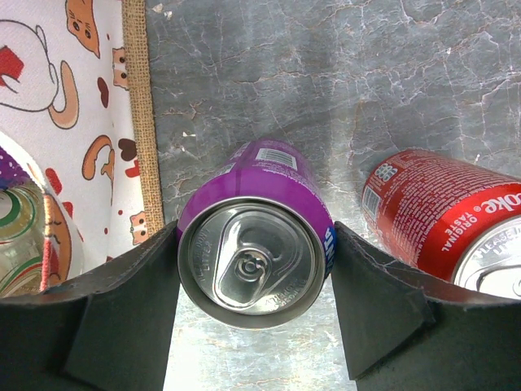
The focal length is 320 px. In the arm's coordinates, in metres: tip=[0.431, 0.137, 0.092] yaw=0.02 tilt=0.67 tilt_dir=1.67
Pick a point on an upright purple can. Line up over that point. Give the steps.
Upright purple can: at (252, 244)
Spot straight below the gripper: (256, 232)
Offset right in the image ≈ 0.001 m
Offset up in the image ≈ 0.008 m (as if seen from straight overhead; perspective puts the point's pixel below the landing spot)
Image right, in the arm's axes = (cos(yaw), sin(yaw)) = (cos(0.02), sin(0.02)) = (1.000, 0.020)
Image up, in the arm's axes = (-sin(yaw), cos(yaw)) = (-0.020, 1.000)
Move = offset right × image right + offset up × image up = 0.001 × (1.000, 0.020) + 0.008 × (-0.020, 1.000) = (0.001, 0.008) m
Target = tip + move = (0.431, 0.137) + (0.001, 0.008) = (0.432, 0.145) m
Length of the move = √(0.001² + 0.008²) = 0.008 m
Lined up before moving (within 0.02 m)? 0.008 < 0.02, so yes
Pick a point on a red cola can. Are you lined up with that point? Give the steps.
Red cola can: at (440, 220)
Spot straight below the gripper: (256, 232)
Offset right in the image ≈ 0.072 m
Offset up in the image ≈ 0.014 m
Image right, in the arm's axes = (cos(yaw), sin(yaw)) = (cos(0.02), sin(0.02)) = (1.000, 0.020)
Image up, in the arm's axes = (-sin(yaw), cos(yaw)) = (-0.020, 1.000)
Move = offset right × image right + offset up × image up = 0.072 × (1.000, 0.020) + 0.014 × (-0.020, 1.000) = (0.072, 0.015) m
Target = tip + move = (0.431, 0.137) + (0.072, 0.015) = (0.503, 0.152) m
Length of the move = √(0.072² + 0.015²) = 0.074 m
Lined up (within 0.02 m)? 0.074 ≥ 0.02, so no
